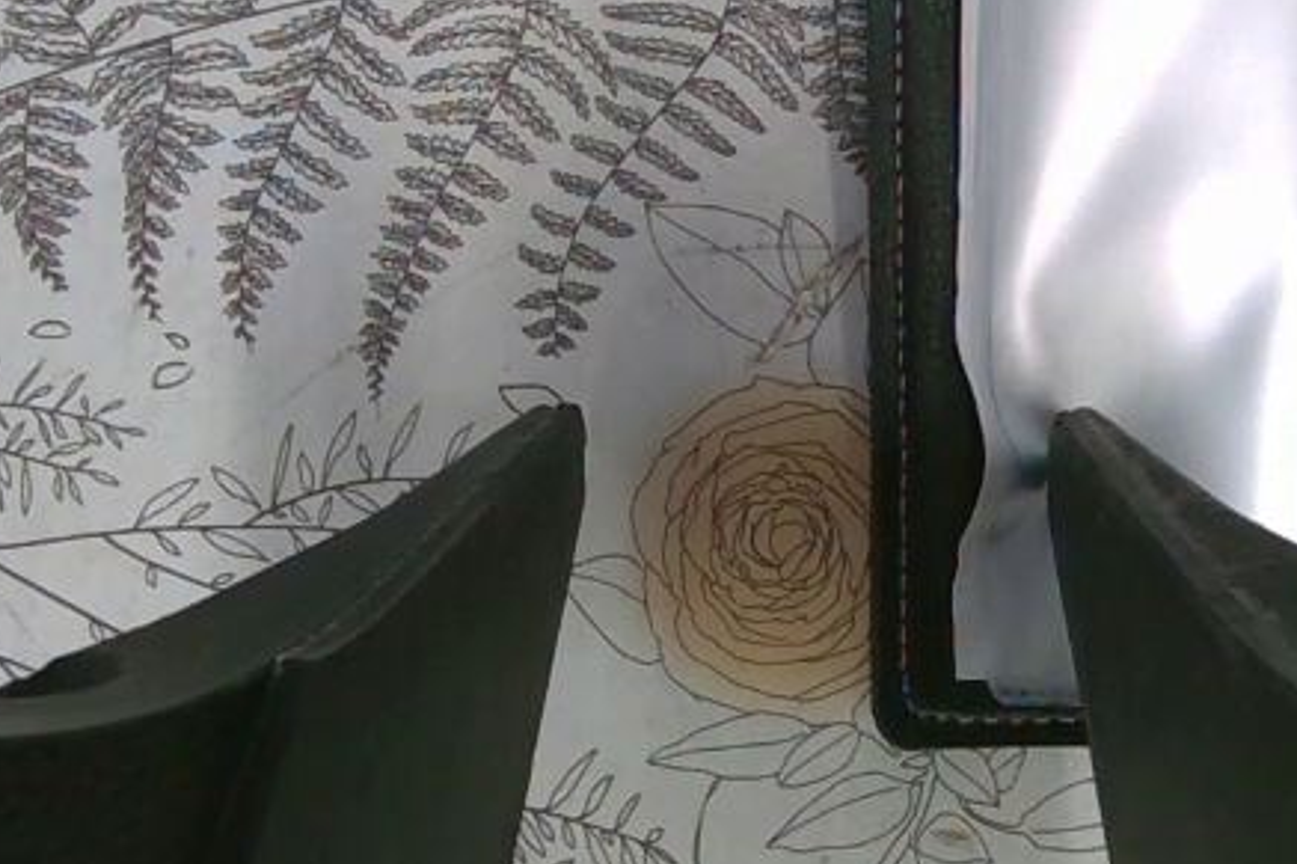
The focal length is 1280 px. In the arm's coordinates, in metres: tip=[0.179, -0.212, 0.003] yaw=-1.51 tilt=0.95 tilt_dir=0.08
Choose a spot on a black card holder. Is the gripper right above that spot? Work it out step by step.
Black card holder: pixel (939, 711)
Going straight down, the gripper lands at: (821, 439)
Offset right in the picture ≈ 0.014 m
Offset up in the picture ≈ -0.032 m
Picture right, in the arm's axes = (cos(yaw), sin(yaw)) = (cos(-1.51), sin(-1.51)) = (0.061, -0.998)
Picture up, in the arm's axes = (-sin(yaw), cos(yaw)) = (0.998, 0.061)
Move = offset right × picture right + offset up × picture up = 0.014 × (0.061, -0.998) + (-0.032) × (0.998, 0.061) = (-0.031, -0.016) m
Goal = tip + move = (0.179, -0.212) + (-0.031, -0.016) = (0.148, -0.228) m
Length of the move = √((-0.031)² + (-0.016)²) = 0.035 m
Lined up (within 0.02 m)? 0.035 ≥ 0.02, so no
